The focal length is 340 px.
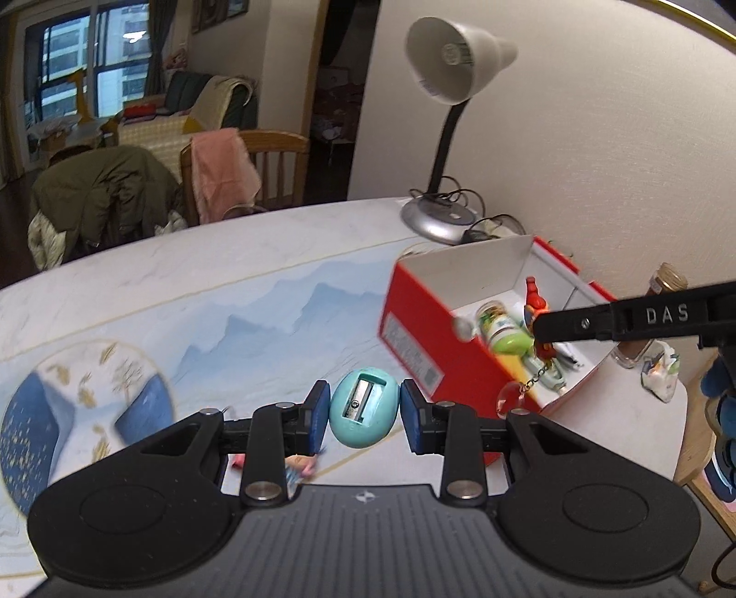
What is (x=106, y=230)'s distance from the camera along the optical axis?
0.954 m

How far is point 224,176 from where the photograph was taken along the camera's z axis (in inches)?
39.56

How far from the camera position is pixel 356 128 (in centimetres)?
330.7

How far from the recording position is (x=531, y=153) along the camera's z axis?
0.686 meters

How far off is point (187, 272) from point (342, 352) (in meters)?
0.266

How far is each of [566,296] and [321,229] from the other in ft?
1.407

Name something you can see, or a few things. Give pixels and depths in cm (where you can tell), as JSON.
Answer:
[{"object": "window", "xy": [88, 69]}, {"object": "worktop", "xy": [230, 276], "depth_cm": 46.9}]

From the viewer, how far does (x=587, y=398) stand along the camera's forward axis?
39.2 centimetres

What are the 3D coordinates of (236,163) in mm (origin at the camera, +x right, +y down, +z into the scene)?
(-425, -474, 1013)

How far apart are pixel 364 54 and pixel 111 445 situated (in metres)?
5.195

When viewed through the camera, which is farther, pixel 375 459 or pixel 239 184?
pixel 239 184

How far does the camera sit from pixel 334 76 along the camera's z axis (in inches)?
164.46

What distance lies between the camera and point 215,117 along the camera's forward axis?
171.0 cm

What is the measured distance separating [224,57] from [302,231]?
2.495 meters

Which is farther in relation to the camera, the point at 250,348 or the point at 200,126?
the point at 200,126

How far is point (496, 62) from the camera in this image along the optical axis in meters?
0.372

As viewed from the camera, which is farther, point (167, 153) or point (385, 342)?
point (167, 153)

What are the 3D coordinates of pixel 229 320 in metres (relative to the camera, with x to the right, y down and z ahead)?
(-0.168, 0.017, 0.406)
